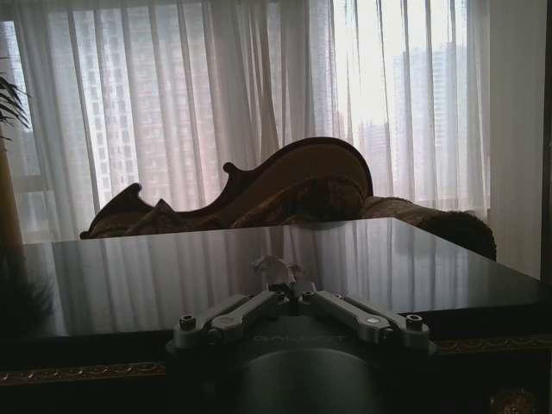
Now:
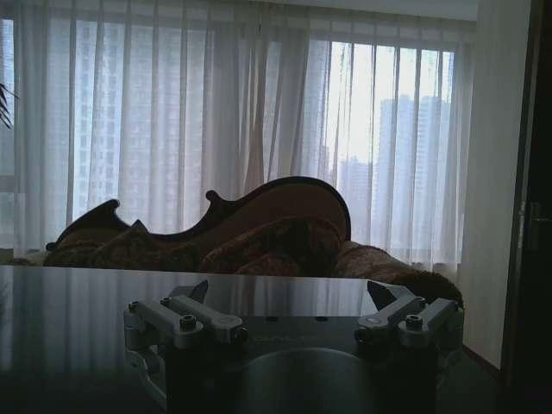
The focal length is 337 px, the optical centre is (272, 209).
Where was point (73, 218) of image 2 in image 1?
[101, 208]
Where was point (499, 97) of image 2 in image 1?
[520, 21]
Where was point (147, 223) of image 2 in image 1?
[170, 204]
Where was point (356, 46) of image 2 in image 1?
out of view
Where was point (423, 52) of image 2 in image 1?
out of view
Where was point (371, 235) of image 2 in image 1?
[394, 190]
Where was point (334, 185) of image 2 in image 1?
[350, 141]
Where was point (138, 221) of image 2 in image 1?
[161, 200]
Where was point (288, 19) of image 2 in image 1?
out of view
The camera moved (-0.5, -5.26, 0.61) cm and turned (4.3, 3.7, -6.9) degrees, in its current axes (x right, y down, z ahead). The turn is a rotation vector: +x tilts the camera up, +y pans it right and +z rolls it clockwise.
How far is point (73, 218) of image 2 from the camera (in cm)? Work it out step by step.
Same point in image 1: (101, 208)
Lens distortion: small
Without the rotation = (101, 208) rotated by (-4.3, -3.7, 6.9) degrees = (73, 211)
Parallax in y = 211 − 218 = -7 px, too small to triangulate
Depth ≈ 237.9 cm
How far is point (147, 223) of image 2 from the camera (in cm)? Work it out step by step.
Same point in image 1: (170, 204)
Lens distortion: small
Without the rotation = (170, 204) rotated by (-4.3, -3.7, 6.9) degrees = (146, 216)
Parallax in y = 216 − 223 = -7 px, too small to triangulate
Depth ≈ 242.6 cm
